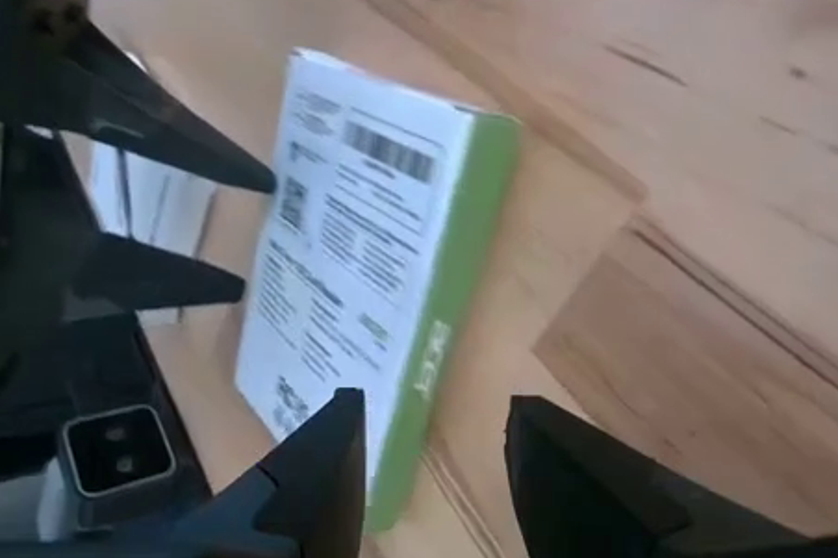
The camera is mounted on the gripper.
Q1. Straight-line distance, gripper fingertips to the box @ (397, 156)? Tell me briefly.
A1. The box @ (397, 156) sits 6.8 centimetres from the gripper's fingertips.

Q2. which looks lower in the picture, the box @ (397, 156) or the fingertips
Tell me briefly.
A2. In the picture, the fingertips appear lower than the box @ (397, 156).

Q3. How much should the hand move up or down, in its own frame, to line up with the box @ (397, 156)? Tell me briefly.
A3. It's 3.9 centimetres up in the gripper's frame.

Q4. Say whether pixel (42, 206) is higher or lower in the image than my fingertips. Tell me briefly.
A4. In the image, pixel (42, 206) appears higher than the fingertips.

